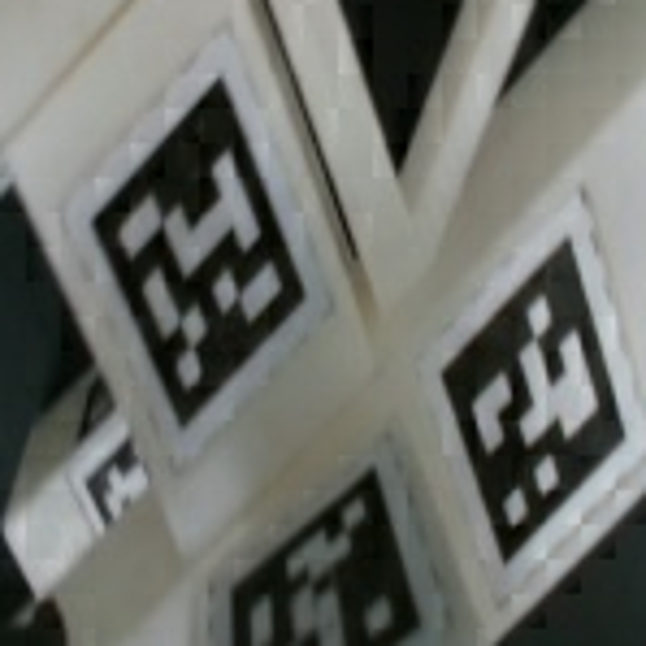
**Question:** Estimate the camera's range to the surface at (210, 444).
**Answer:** 8.9 cm.

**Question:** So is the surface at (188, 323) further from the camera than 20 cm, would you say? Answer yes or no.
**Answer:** No.

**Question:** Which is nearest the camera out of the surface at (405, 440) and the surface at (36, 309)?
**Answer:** The surface at (405, 440).

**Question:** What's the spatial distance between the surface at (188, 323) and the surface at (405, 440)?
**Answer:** 2.9 cm.

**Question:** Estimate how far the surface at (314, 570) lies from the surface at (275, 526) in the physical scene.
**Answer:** 1.0 cm.

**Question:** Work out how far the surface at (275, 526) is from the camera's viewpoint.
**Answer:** 8.8 cm.

